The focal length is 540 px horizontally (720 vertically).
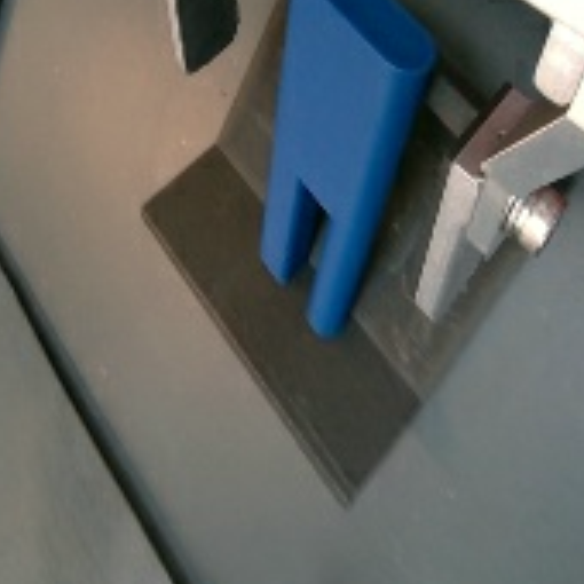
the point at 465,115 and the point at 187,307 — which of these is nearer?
the point at 465,115

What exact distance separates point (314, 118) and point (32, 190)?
232 mm

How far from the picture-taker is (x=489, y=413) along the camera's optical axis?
0.638ft

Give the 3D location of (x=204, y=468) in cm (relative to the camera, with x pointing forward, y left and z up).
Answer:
(27.0, 4.4, -6.6)

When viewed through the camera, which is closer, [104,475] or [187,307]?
[187,307]

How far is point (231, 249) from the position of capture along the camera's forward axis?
21.5 centimetres

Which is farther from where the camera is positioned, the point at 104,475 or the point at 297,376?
the point at 104,475

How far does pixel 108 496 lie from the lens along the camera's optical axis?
28.8 cm

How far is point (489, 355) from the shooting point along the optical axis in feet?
0.630

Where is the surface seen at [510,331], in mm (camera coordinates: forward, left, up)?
(187, -76, -10)

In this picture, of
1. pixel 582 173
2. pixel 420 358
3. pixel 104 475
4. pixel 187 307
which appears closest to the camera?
pixel 582 173

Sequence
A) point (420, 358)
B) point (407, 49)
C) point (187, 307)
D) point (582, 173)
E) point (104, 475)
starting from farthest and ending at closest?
point (104, 475) → point (187, 307) → point (420, 358) → point (582, 173) → point (407, 49)

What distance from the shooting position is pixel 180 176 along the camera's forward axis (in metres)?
0.226

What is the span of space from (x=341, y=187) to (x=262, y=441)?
0.123 meters

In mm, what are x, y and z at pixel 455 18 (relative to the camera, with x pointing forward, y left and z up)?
(183, -57, 72)

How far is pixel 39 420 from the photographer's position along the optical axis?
0.984 feet

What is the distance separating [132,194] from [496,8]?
0.182 metres

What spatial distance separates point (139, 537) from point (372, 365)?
0.504ft

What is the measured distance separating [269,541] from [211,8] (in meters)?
0.180

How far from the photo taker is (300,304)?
0.210 metres

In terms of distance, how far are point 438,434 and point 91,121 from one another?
21.1cm

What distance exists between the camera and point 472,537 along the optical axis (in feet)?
0.667

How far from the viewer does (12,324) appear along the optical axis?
0.317 metres
